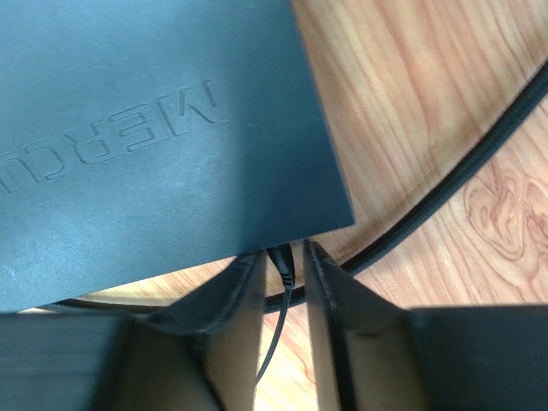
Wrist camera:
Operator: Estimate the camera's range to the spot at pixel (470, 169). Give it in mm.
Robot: 118 mm.
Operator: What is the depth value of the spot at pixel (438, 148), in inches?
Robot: 4.9 in.
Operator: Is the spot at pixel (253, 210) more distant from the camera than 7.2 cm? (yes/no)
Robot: Yes.
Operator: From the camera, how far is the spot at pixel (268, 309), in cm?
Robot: 16.6 cm.
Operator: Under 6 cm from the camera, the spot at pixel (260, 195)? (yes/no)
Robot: No.
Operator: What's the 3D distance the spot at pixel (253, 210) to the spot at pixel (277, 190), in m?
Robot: 0.010 m.
